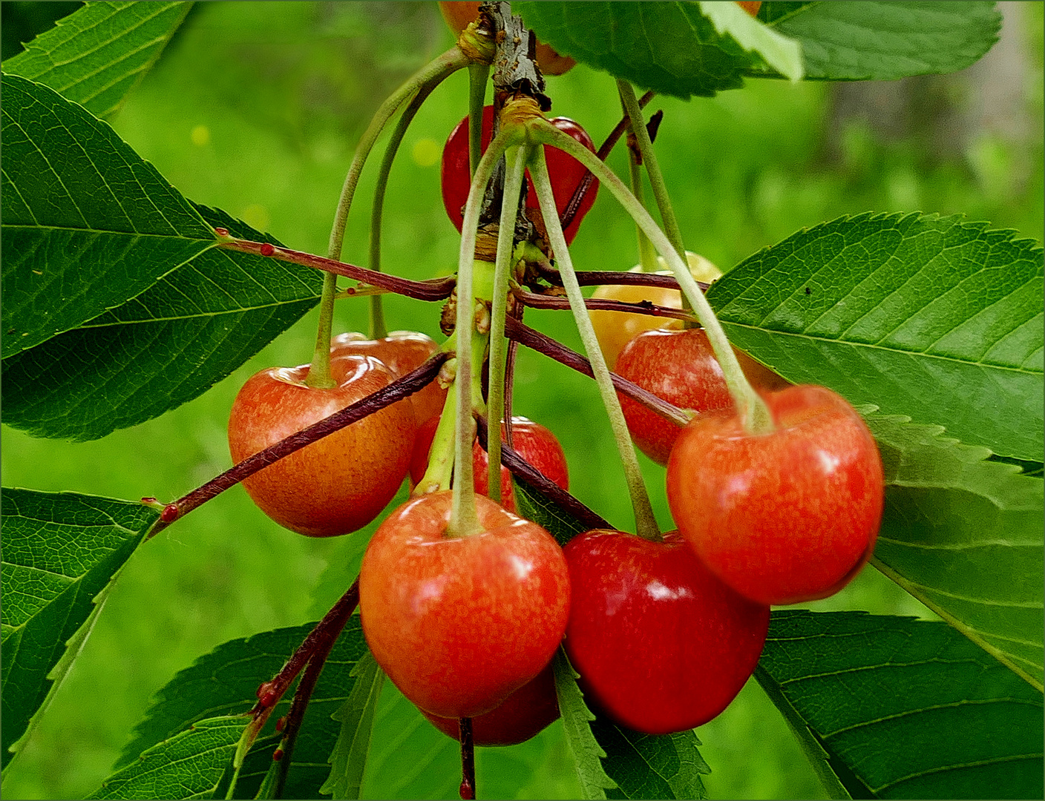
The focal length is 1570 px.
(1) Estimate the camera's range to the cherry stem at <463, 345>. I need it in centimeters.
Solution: The cherry stem at <463, 345> is at a depth of 15.7 cm.
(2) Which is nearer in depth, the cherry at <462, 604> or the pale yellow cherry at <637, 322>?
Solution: In the depth comparison of the cherry at <462, 604> and the pale yellow cherry at <637, 322>, the closer one is the cherry.
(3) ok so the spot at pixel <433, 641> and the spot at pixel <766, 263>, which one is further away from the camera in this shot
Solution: Between the spot at pixel <433, 641> and the spot at pixel <766, 263>, the more distant from the lens is the spot at pixel <766, 263>.
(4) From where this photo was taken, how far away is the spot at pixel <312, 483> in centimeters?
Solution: The spot at pixel <312, 483> is at a depth of 18.5 cm.
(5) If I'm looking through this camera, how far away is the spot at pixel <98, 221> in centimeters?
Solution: Measured from the camera, the spot at pixel <98, 221> is 19.1 cm away.
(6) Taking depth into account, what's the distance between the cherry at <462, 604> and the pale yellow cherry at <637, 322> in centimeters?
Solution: distance from the cherry at <462, 604> to the pale yellow cherry at <637, 322> is roughly 7.0 cm
